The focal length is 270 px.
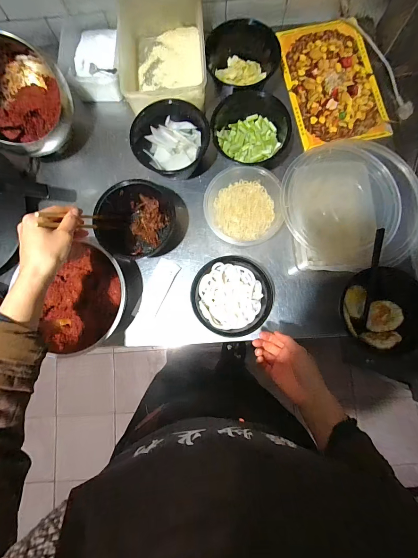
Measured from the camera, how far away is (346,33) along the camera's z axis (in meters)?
0.697

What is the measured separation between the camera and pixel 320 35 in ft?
2.283

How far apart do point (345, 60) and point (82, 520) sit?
970 mm

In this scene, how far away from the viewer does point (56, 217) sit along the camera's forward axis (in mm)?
403

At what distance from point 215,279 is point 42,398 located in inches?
52.49

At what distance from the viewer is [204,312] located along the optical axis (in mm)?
583

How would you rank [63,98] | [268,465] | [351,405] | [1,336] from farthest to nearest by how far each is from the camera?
[351,405], [63,98], [1,336], [268,465]

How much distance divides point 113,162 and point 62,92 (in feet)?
0.549

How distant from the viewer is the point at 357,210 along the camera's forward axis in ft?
1.857

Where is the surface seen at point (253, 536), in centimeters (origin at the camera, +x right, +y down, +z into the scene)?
(2.7, 15.8, 16.4)

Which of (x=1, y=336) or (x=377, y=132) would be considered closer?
(x=1, y=336)

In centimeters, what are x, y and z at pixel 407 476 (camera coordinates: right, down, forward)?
(99.4, 98.7, 134.0)

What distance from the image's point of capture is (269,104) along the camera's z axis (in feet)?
1.889

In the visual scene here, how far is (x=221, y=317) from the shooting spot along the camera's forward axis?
58.5 centimetres

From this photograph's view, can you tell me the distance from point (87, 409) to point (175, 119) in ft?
4.814

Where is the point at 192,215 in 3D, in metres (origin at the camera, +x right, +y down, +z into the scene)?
(-0.040, -0.151, 0.640)

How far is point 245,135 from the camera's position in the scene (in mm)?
623

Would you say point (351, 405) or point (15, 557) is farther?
point (351, 405)

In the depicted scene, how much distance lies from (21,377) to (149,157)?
0.497m

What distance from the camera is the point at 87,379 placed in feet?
4.741

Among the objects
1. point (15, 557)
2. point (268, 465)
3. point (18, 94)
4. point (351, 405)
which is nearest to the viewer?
point (15, 557)

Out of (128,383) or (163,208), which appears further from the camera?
(128,383)

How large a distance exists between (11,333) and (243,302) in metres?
0.410
